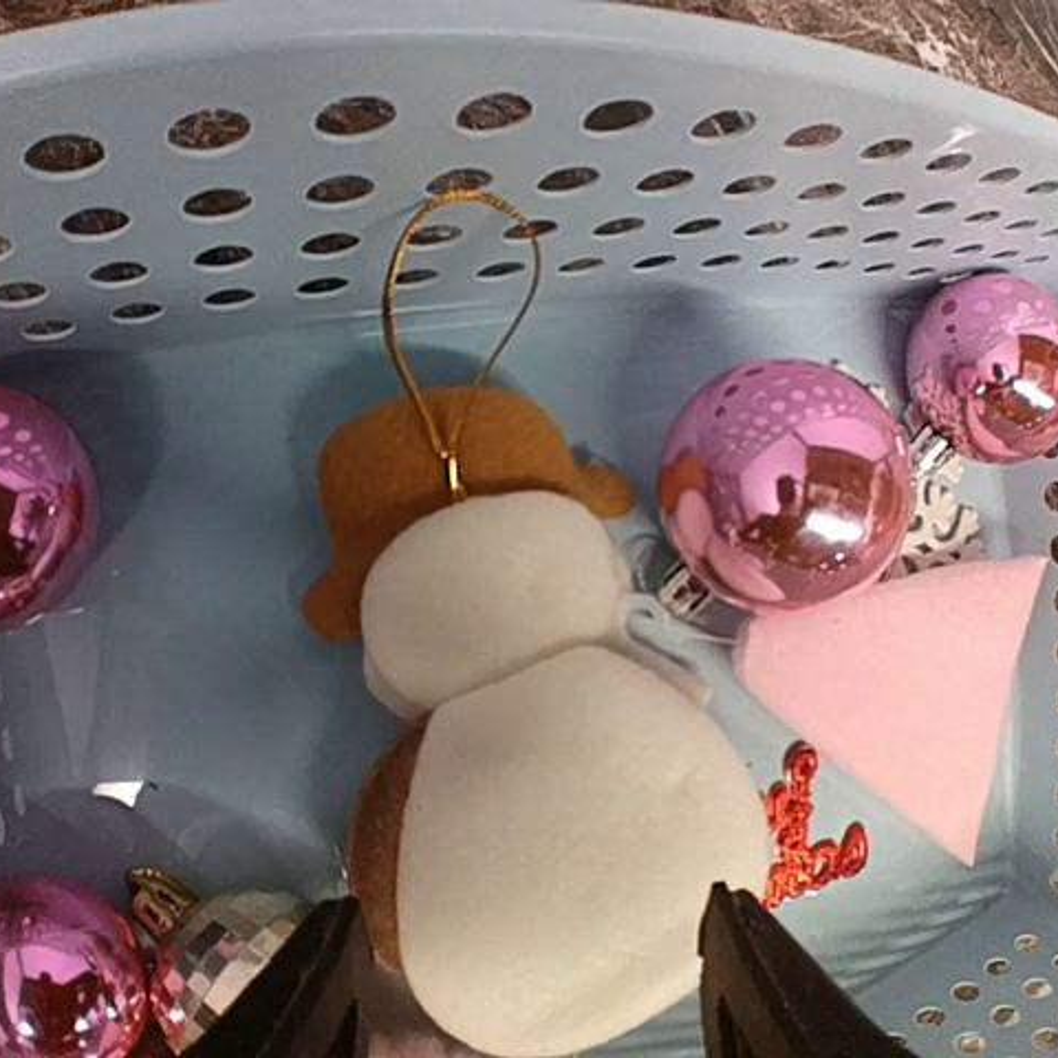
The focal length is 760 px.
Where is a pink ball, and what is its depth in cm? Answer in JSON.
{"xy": [785, 463], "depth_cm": 12.0}
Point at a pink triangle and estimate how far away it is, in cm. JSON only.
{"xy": [893, 677], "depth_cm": 16.1}
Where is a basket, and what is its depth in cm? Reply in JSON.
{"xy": [133, 219], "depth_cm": 7.8}
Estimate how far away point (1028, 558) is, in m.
0.169
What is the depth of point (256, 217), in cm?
8.6
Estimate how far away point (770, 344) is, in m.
0.162
